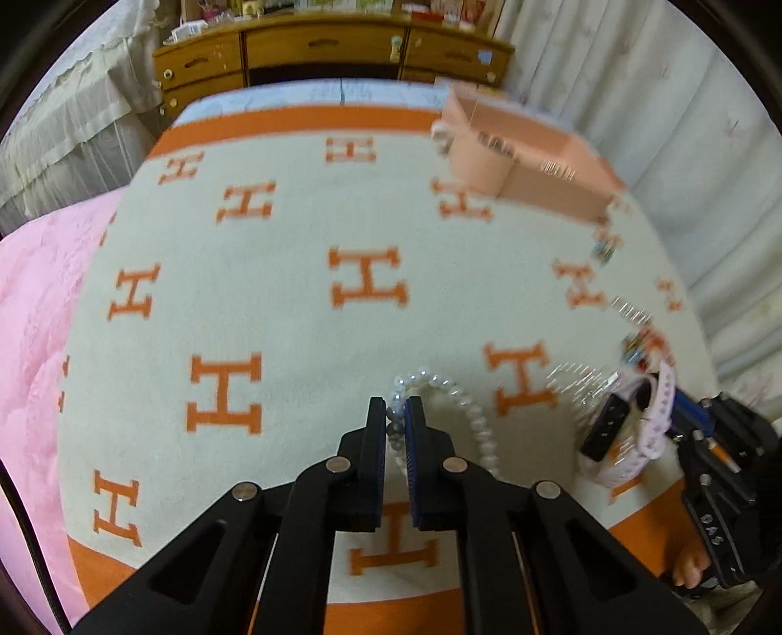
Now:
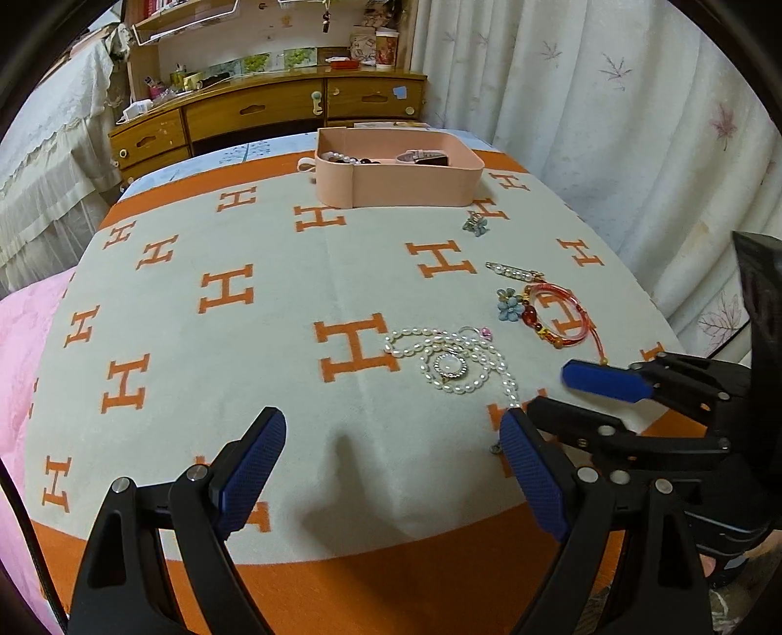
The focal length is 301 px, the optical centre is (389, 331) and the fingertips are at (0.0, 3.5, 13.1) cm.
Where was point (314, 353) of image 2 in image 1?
[488, 383]
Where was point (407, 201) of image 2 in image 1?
[547, 205]
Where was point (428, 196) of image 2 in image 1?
[565, 205]
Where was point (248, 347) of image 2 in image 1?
[414, 366]
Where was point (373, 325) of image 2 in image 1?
[537, 355]
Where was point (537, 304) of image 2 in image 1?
[648, 352]
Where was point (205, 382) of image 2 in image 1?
[362, 407]
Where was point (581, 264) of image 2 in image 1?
[670, 310]
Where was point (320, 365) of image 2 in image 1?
[494, 396]
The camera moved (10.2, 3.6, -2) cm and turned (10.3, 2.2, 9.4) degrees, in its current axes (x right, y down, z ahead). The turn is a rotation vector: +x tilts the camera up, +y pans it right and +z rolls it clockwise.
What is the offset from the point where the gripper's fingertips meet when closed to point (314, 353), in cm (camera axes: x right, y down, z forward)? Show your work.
Same point in image 1: (488, 383)
Lens distortion: small
Corrected for the turn = (488, 383) rotated by (-10.3, -2.2, -9.4) degrees = (491, 423)
Shift in x = 491 - 314 = 177 px
Pixels from centre = 491 - 389 = 102 px
Depth = (focal length * move right - pixels from centre * move ahead) / shift = (301 * 10.2 - 102 * (-2)) / 177 = (3070.2 - (-204)) / 177 = 3274.2 / 177 = 18.5 cm
Right of the camera = (x - centre x) * depth / focal length = (314 - 389) * 18.5 / 301 = -4.6 cm
Down from the camera = (y - centre y) * depth / focal length = (353 - 331) * 18.5 / 301 = 1.4 cm
Offset = (right, down, depth) - fingertips = (-4.6, 1.4, 18.5) - (0.0, 3.5, 13.1) = (-4.6, -2.1, 5.4) cm
If I closed now, would that point be between the fingertips? no
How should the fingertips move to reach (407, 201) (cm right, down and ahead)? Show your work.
Same point in image 1: (547, 205)
Lens distortion: too large to triangulate
Estimated depth: about 27.9 cm
Right of the camera: about 1.8 cm
Down from the camera: about -13.0 cm
Offset = (right, down, depth) - fingertips = (1.8, -13.0, 27.9) - (0.0, 3.5, 13.1) = (1.8, -16.5, 14.8) cm
If I closed now, would that point be between the fingertips? no
